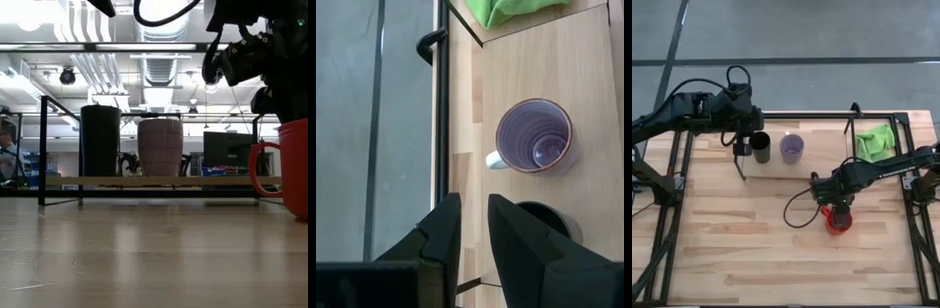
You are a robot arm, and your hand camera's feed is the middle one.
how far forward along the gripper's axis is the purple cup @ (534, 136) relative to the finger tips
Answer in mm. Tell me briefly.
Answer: Approximately 275 mm.
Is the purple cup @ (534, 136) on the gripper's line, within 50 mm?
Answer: no
